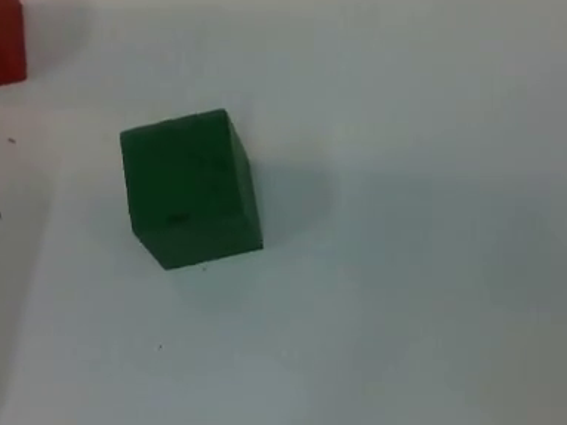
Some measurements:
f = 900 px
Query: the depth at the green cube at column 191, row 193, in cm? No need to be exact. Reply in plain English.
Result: In this image, the depth of the green cube at column 191, row 193 is roughly 39 centimetres.
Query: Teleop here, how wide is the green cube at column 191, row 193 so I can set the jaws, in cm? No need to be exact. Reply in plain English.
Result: For the green cube at column 191, row 193, the width is 6 centimetres.
